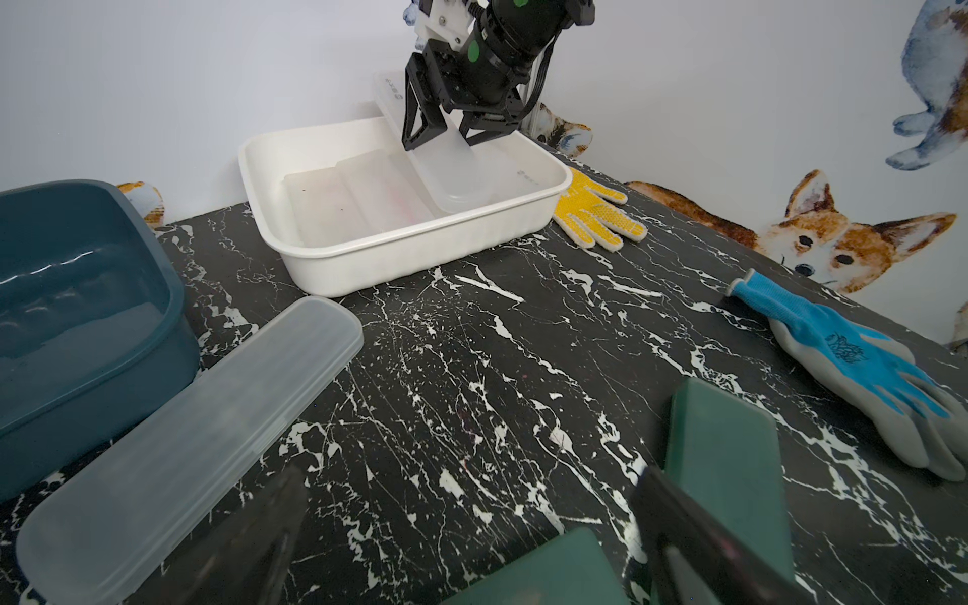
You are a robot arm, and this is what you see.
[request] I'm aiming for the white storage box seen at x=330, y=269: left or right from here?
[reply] Left
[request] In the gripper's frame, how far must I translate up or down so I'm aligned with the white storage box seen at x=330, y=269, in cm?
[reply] Down: 2.8 cm
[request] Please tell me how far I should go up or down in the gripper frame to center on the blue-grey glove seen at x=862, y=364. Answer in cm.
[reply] Down: 11.4 cm
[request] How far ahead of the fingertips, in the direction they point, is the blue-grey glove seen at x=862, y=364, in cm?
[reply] 19.8 cm
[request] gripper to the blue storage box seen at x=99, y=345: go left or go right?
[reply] Left
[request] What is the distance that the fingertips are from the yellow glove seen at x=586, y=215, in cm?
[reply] 44.4 cm
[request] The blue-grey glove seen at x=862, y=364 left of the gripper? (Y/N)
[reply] N
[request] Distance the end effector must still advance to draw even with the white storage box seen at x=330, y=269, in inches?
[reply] 8.3 in
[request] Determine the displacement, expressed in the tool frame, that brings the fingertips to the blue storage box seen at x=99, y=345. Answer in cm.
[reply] Left: 30.4 cm, down: 7.1 cm and forward: 16.5 cm
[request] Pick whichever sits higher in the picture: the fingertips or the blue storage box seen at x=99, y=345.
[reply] The blue storage box seen at x=99, y=345
